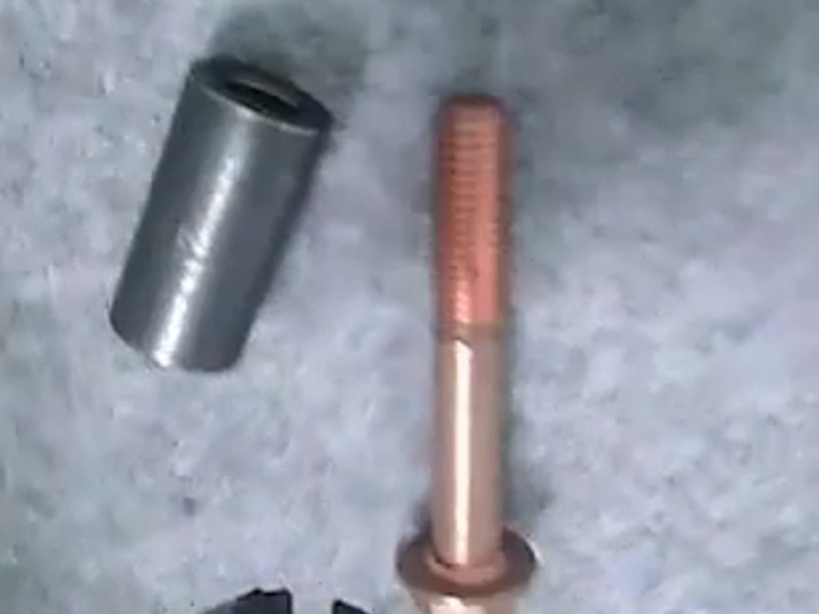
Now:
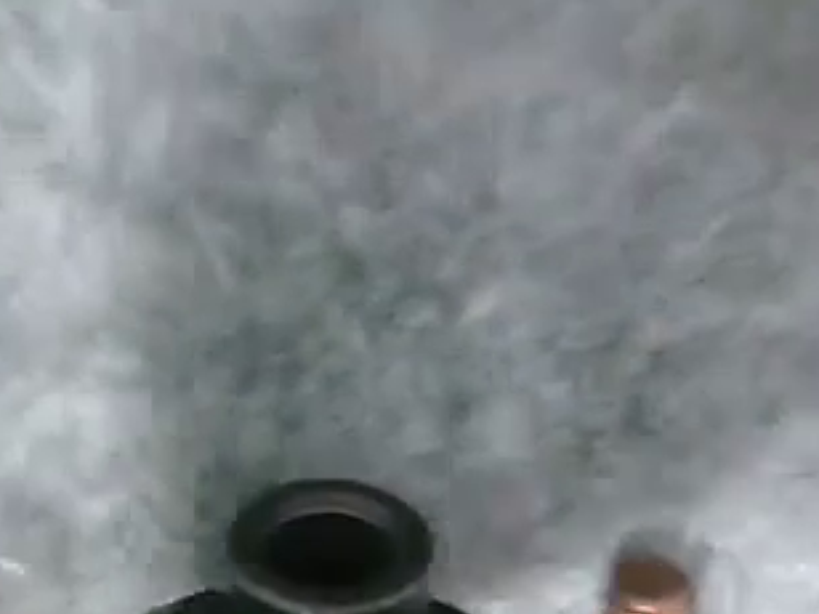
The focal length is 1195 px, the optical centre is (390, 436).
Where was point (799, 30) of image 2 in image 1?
out of view
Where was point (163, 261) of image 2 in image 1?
out of view
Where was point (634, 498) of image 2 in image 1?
[455, 29]
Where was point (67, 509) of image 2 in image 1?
out of view
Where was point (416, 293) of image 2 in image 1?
out of view
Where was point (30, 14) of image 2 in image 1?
out of view
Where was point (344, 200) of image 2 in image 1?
out of view
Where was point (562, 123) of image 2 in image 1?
out of view
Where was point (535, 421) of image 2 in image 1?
out of view
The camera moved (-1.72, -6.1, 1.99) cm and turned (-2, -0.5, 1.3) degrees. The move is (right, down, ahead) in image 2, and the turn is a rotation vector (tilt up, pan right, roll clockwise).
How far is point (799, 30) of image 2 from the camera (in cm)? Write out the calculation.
In image 1: out of view, so can't triangulate
Estimated depth: about 9.8 cm
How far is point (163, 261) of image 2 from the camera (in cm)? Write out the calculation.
In image 1: out of view, so can't triangulate
Estimated depth: about 10.5 cm
